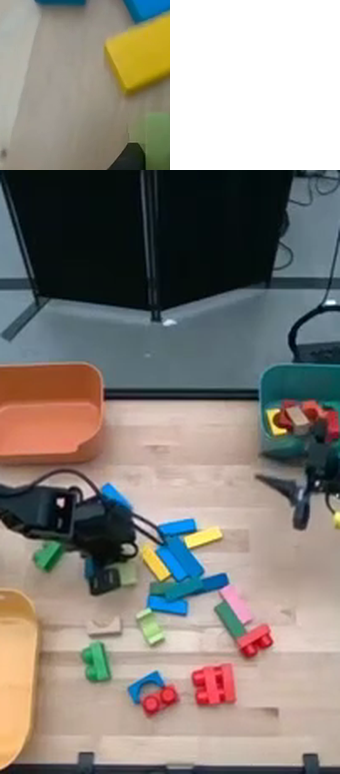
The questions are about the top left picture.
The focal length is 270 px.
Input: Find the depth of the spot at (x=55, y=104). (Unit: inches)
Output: around 5.2 in
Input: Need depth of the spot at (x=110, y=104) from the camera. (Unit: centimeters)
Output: around 13.1 cm
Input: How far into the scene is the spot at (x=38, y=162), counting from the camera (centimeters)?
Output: around 12.8 cm
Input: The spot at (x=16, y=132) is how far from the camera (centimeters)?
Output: around 13.1 cm
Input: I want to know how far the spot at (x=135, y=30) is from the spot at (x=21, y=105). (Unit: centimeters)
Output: around 6.3 cm
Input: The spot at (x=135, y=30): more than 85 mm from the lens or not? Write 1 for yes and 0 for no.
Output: 1
